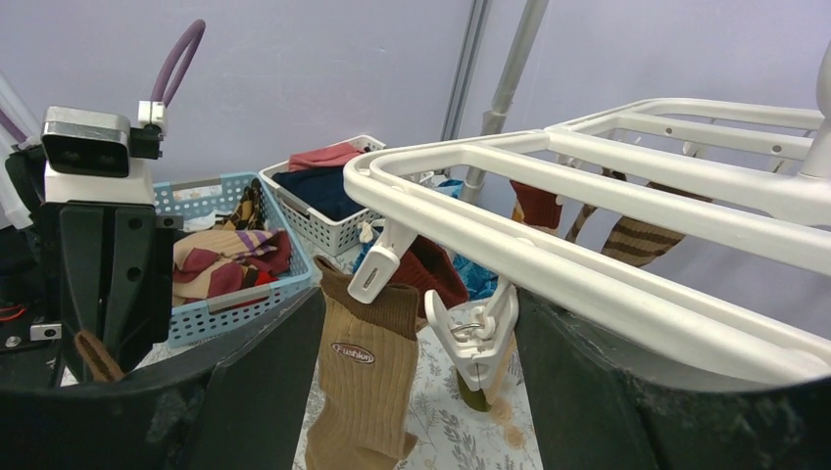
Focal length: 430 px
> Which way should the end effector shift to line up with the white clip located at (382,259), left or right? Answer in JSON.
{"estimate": "left"}
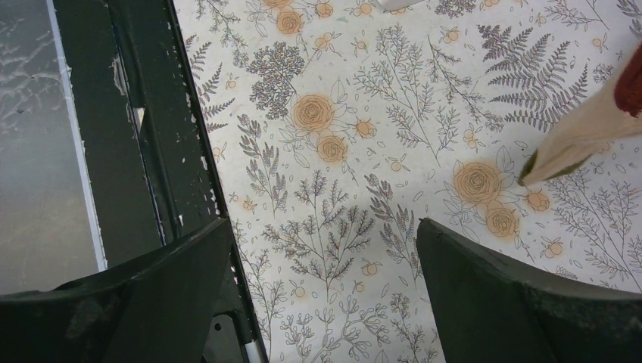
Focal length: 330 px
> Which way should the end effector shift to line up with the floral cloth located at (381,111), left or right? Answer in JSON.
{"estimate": "right"}
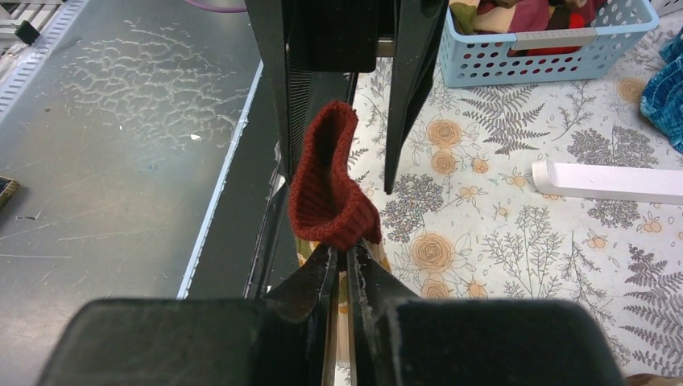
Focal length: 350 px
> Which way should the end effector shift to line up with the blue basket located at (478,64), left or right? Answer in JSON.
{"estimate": "right"}
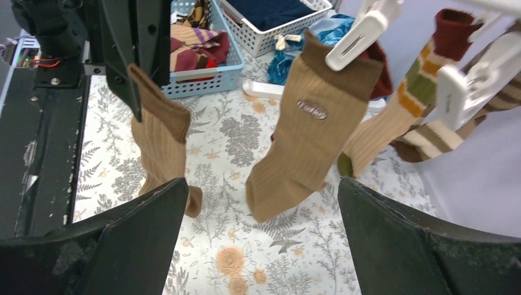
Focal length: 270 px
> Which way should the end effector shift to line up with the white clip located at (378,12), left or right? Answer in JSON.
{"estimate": "right"}
